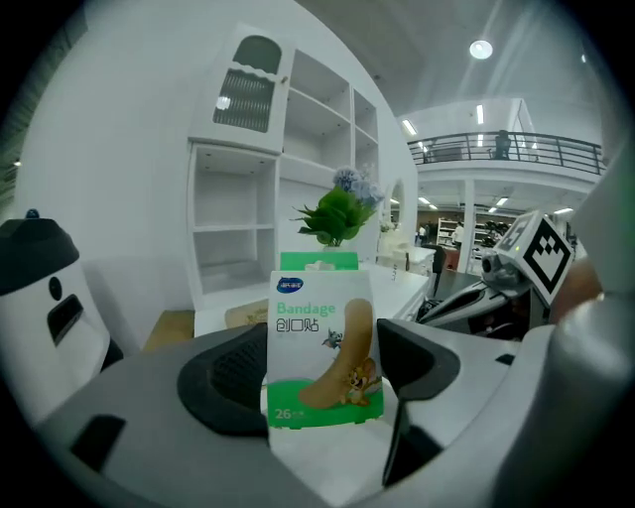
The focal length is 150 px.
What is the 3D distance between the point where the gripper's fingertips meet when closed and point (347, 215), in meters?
0.215

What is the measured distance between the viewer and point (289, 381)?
0.067m

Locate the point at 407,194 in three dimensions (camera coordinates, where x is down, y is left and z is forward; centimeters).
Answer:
(-84.3, -130.5, 195.5)

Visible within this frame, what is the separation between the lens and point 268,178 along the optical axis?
517 mm

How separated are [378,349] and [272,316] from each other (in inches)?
2.68

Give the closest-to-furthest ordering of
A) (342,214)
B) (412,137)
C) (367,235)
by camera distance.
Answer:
(342,214) < (367,235) < (412,137)

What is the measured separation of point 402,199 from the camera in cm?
181.8

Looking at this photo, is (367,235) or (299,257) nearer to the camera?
(299,257)

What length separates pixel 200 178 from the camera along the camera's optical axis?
1.585 ft

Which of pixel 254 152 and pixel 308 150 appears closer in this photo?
pixel 254 152

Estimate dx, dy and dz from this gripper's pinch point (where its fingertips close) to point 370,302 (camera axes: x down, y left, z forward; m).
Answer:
(-0.020, -0.026, -0.017)

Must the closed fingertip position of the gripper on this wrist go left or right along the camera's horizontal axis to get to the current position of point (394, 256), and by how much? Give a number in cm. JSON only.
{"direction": "right", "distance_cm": 33.1}

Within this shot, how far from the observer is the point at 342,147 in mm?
728

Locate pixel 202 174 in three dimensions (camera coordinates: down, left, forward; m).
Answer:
(-0.316, 0.471, 0.479)

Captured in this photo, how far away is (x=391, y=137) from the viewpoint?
1.451 m

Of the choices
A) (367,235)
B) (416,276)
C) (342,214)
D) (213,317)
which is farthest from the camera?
(367,235)

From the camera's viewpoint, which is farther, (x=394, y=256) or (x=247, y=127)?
(x=394, y=256)

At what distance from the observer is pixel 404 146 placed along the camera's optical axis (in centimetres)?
176.5

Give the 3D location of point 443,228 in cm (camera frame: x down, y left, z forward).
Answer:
(-75.2, -402.9, 403.5)

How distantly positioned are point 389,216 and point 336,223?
1.486 m

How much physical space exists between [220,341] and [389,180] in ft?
6.150

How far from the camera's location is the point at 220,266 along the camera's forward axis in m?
0.606

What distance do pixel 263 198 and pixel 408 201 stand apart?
2.204m

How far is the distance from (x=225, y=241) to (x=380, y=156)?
3.529 ft

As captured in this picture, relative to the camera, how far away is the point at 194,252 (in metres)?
0.365

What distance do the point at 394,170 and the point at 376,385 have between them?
6.696 feet

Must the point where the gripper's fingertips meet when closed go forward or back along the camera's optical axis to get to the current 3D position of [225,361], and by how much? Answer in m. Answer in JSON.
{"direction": "back", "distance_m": 0.064}
